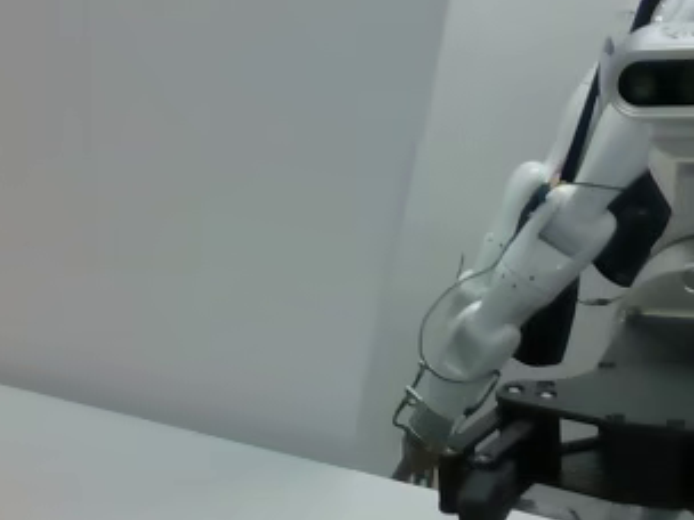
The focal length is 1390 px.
How far from the camera would you say the spot at <35, 283> is? 829 mm
So is the spot at <190, 475> further from the camera than 500 mm, would you say? Answer yes or no. yes
How far is the spot at <179, 489> from where the picture was taken? 711 mm
